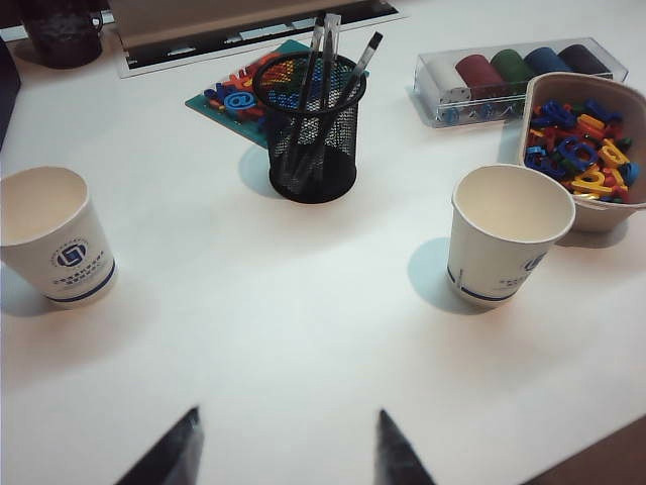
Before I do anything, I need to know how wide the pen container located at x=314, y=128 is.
About 7 centimetres
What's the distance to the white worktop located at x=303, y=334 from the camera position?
About 33 centimetres
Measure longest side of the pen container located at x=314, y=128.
About 11 centimetres
